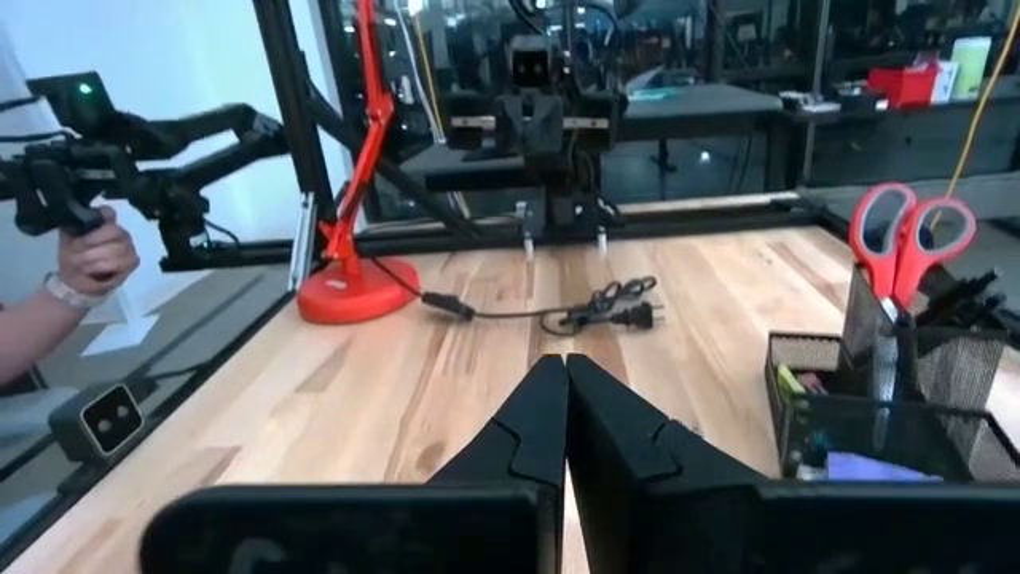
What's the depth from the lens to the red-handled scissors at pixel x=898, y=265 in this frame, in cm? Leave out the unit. 35.2
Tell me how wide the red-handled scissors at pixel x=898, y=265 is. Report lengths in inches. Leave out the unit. 2.8
